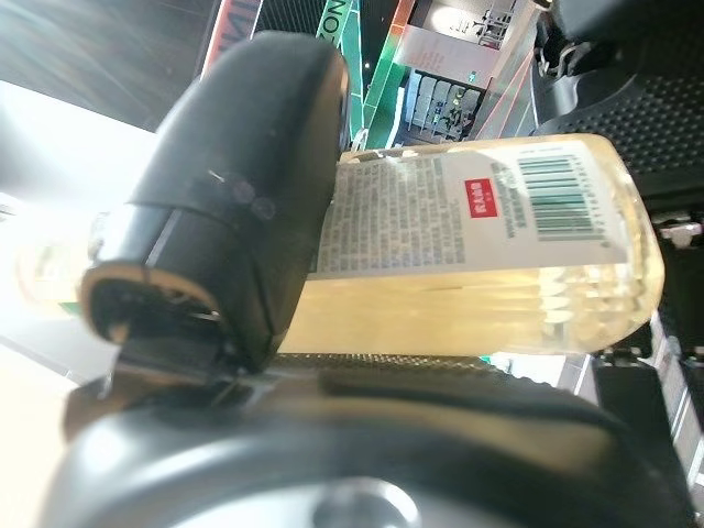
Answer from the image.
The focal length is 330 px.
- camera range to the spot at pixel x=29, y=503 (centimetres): 19.0
